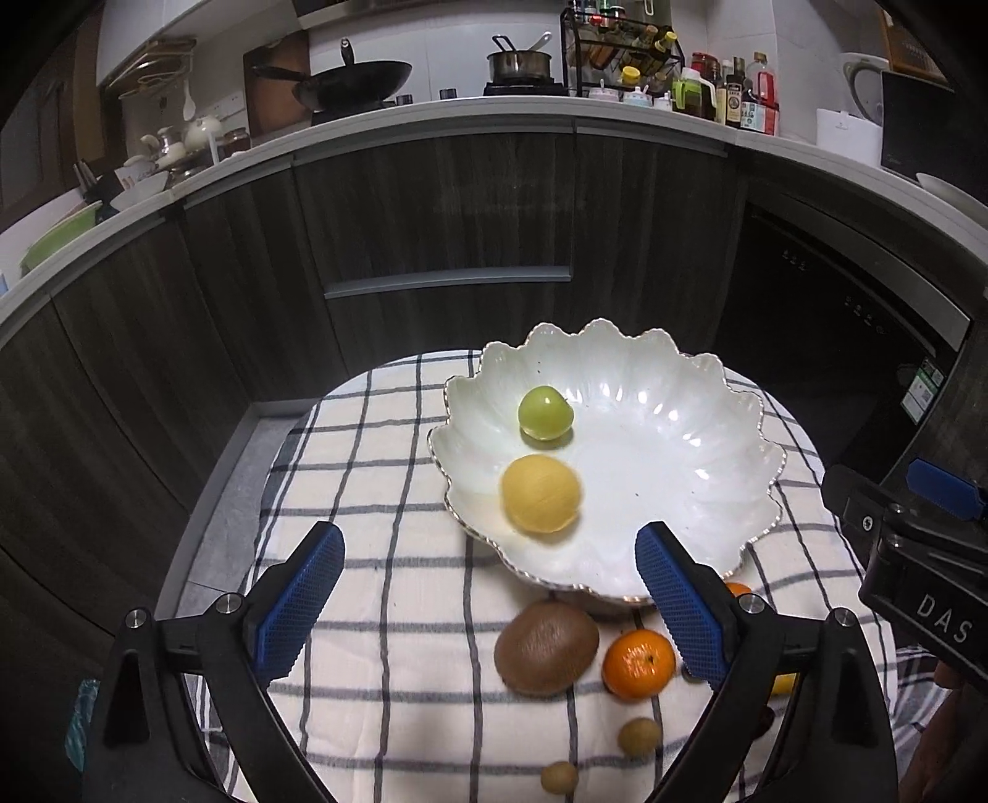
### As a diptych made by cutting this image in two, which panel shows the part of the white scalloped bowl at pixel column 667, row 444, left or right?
Right

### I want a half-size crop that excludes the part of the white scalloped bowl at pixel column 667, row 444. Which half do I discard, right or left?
Right

